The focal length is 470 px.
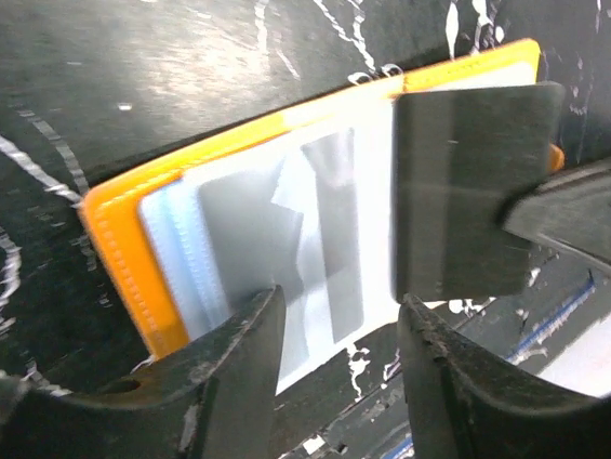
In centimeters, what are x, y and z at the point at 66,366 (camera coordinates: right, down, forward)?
(-6.5, 3.8, 13.2)

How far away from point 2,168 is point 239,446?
3.05 inches

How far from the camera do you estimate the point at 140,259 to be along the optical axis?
0.395 feet

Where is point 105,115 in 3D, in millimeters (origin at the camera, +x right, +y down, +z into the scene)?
(-46, -26, 111)

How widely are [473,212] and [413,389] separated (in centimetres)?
7.6

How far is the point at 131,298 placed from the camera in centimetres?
12.3

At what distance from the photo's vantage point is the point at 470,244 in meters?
0.172

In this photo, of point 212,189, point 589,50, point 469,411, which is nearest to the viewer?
point 469,411

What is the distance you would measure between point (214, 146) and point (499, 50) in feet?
0.349

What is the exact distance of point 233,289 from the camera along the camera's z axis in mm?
139

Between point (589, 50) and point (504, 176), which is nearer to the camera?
point (504, 176)

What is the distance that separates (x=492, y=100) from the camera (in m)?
0.147

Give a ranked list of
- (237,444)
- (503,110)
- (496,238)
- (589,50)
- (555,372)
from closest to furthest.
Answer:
(237,444) → (503,110) → (496,238) → (589,50) → (555,372)

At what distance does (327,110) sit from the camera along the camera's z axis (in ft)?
0.452

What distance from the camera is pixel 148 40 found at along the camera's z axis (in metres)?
0.110

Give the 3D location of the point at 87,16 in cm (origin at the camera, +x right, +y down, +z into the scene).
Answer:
(-4.5, -4.4, 10.2)

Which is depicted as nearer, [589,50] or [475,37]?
[475,37]

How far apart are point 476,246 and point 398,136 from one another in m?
0.054

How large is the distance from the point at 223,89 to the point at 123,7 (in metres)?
0.029

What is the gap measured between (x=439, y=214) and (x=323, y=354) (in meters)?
0.069

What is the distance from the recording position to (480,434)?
6.0 cm

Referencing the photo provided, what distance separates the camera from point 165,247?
0.122 m

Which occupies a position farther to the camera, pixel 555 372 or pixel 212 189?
pixel 555 372
